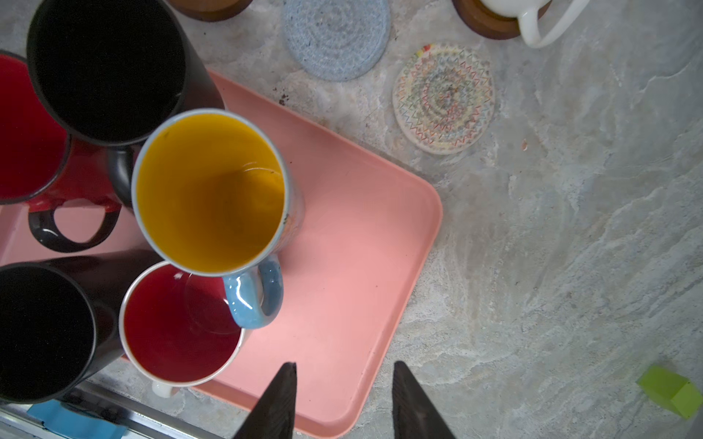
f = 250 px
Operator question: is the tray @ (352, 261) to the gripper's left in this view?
no
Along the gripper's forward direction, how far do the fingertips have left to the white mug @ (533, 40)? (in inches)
About 9.1 inches along the axis.
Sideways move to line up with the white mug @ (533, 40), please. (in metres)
About 0.191 metres right, I think.
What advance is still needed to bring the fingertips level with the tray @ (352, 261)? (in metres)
0.159 metres or so.
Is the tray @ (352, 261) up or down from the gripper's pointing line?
The gripper should go down.
